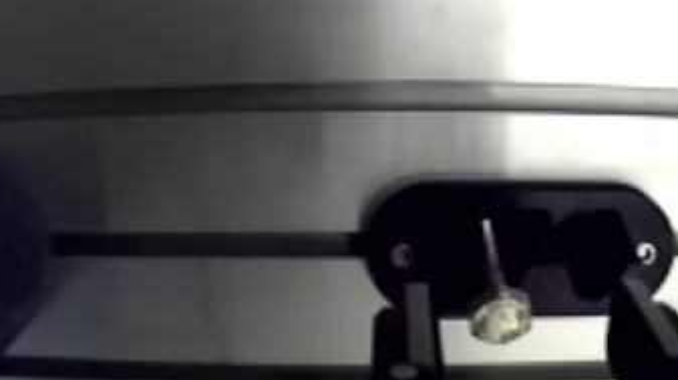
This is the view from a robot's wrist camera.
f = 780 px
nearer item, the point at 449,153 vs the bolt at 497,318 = bolt at 497,318
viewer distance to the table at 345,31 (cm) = 24.0
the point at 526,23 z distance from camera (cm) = 23.6
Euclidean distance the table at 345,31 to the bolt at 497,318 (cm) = 10.1
